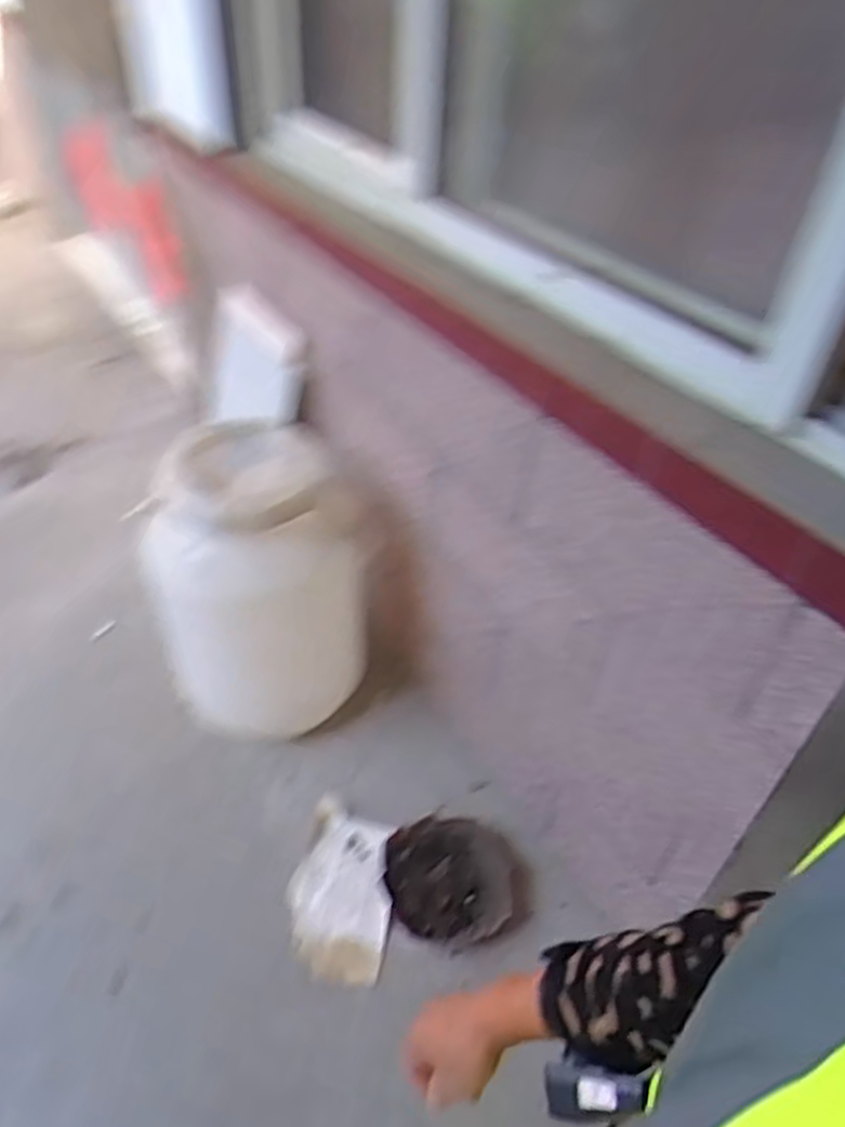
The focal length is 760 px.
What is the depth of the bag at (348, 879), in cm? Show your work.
Edges: (336, 797), (326, 980)
True size ≈ 32.8 cm
Size in pixels = √((336 − 326)² + (980 − 797)²) = 183 px
Depth = focal length × true size / size in pixels = 760 × 32.8 / 183 = 136.2 cm
